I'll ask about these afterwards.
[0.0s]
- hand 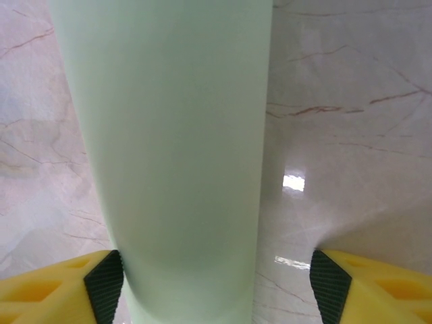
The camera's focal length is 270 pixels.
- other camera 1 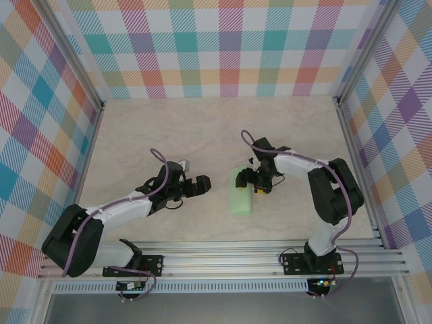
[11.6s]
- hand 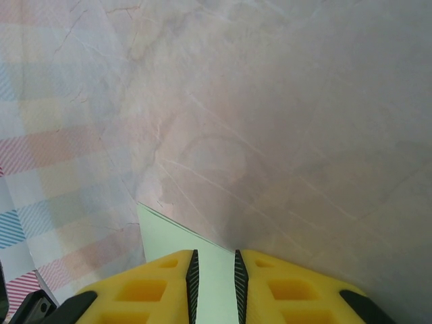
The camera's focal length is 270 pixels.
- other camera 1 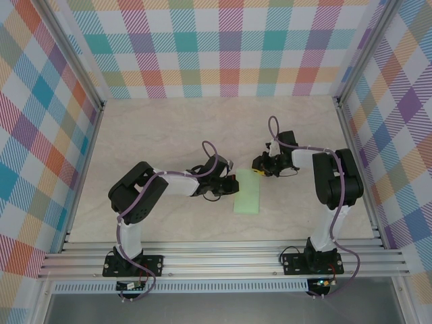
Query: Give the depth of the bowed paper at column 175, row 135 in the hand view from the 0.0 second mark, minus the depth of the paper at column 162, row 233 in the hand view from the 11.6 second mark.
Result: -2 inches
